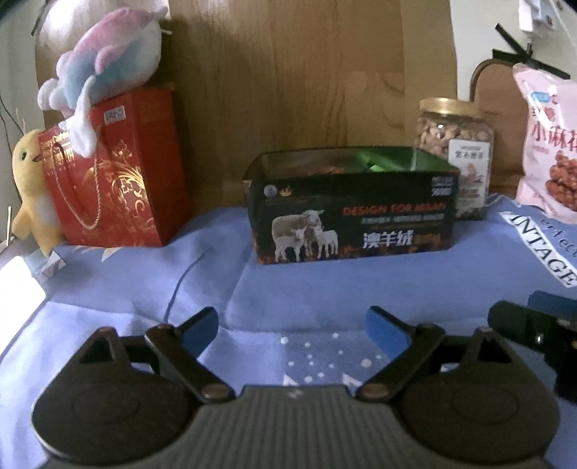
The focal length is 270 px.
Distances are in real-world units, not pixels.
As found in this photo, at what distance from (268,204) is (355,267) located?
93mm

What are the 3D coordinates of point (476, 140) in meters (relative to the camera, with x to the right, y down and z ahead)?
(0.214, -0.126, 0.245)

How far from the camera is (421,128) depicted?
0.960ft

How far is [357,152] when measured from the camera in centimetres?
31.5

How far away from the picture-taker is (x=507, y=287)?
7.14 inches

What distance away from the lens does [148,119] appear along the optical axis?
0.253 m

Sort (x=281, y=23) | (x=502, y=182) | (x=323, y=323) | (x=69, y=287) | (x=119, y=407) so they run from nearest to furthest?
1. (x=119, y=407)
2. (x=323, y=323)
3. (x=69, y=287)
4. (x=281, y=23)
5. (x=502, y=182)

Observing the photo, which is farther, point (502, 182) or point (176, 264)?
point (502, 182)

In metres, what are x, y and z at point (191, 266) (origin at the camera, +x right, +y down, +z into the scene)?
(-0.101, 0.018, 0.248)

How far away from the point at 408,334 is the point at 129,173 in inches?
12.13

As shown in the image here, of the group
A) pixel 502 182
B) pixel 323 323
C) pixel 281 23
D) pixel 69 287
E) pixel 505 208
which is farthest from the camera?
pixel 502 182

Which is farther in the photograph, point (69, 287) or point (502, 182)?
point (502, 182)

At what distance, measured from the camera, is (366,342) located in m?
0.163

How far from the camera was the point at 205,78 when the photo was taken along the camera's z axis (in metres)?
0.305

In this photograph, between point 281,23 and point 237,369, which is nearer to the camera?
point 237,369

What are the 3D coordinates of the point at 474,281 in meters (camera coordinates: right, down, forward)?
(0.157, 0.030, 0.197)

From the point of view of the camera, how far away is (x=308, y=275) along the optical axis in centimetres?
23.3

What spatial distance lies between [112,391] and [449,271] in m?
0.249

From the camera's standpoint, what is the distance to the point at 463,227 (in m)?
0.274

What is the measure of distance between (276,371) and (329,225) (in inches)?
5.12

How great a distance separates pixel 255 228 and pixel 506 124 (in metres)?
0.403

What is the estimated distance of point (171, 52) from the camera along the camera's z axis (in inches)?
10.97

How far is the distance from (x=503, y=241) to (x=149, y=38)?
1.567 feet
